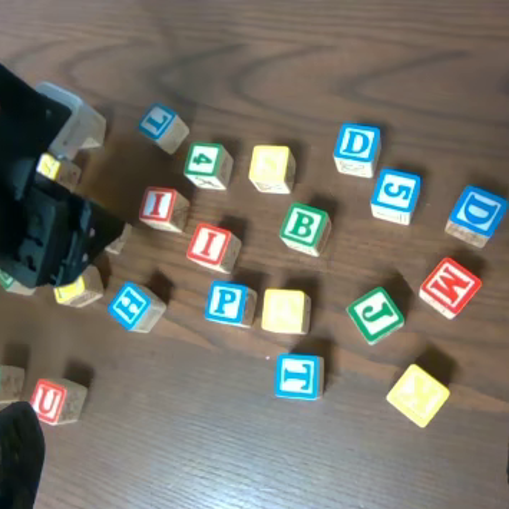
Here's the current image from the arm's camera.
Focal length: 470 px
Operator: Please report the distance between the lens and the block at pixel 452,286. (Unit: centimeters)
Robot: The block at pixel 452,286 sits about 31.6 centimeters away.
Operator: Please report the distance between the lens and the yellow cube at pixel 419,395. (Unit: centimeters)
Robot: The yellow cube at pixel 419,395 sits about 30.7 centimeters away.
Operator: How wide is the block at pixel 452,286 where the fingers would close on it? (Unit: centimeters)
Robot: 2.9 centimeters
